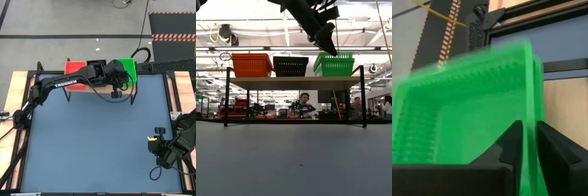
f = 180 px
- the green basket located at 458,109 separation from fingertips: 12.1 cm
